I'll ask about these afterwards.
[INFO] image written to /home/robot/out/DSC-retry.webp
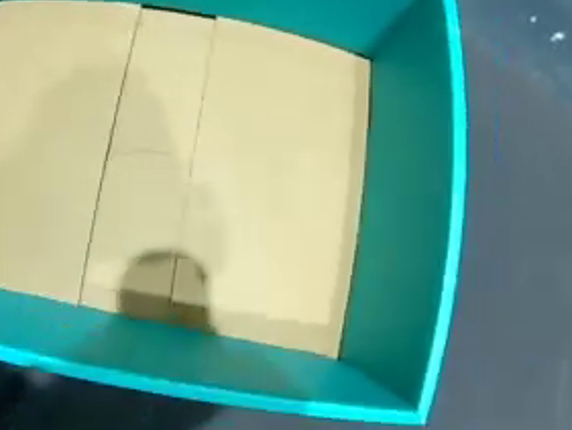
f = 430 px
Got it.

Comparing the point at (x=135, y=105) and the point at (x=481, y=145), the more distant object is the point at (x=481, y=145).
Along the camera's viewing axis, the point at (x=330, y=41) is 37 centimeters out.
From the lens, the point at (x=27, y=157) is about 30 centimeters away.
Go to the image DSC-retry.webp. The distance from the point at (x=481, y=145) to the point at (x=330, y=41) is 18 centimeters.
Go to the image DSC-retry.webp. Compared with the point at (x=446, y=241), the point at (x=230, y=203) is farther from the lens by 10 centimeters.
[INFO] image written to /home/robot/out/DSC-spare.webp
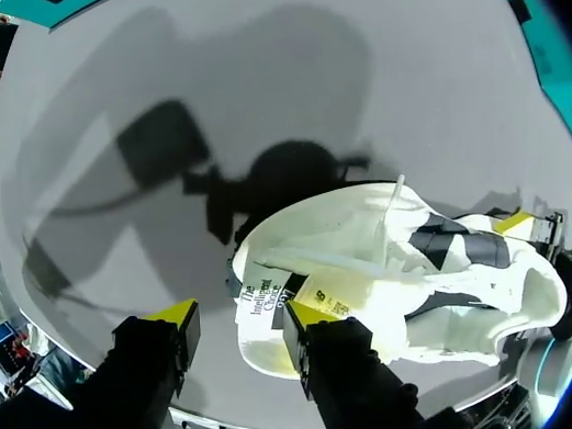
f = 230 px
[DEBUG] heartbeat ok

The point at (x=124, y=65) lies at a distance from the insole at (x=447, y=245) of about 34 centimeters.
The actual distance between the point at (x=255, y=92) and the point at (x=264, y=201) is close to 8 centimeters.
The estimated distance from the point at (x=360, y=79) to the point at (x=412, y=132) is 6 centimeters.
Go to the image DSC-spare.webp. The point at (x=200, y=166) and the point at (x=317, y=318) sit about 14 centimeters from each other.
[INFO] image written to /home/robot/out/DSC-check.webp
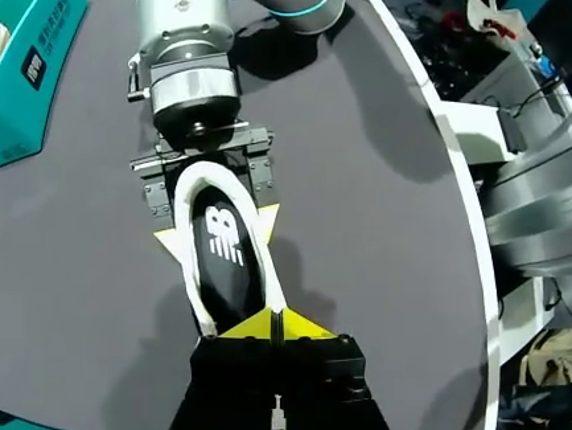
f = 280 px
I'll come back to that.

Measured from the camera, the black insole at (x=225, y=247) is 26 centimeters away.
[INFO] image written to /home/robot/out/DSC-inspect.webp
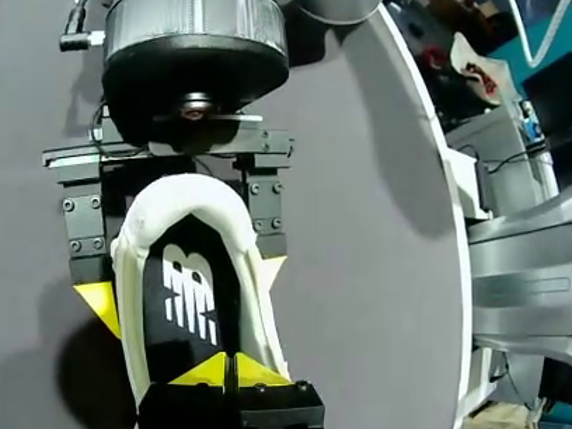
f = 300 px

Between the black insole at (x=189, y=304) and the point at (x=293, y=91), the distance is 23 centimeters.
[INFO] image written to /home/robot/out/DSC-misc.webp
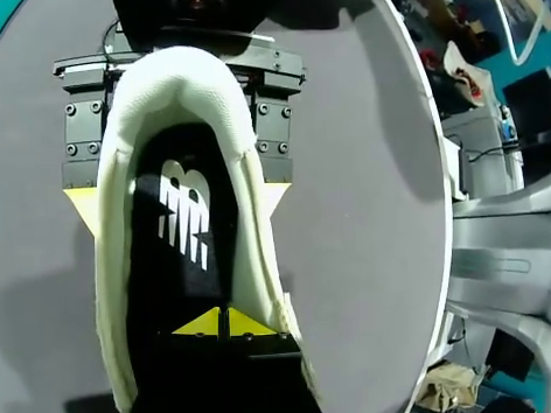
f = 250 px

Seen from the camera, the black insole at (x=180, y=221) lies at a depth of 12 centimeters.
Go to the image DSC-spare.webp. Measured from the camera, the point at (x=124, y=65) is 15 centimeters away.
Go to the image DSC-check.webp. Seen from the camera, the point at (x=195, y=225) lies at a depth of 26 centimeters.
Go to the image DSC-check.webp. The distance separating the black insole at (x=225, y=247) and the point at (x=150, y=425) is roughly 24 centimeters.
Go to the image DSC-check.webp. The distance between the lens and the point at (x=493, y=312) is 34 centimeters.
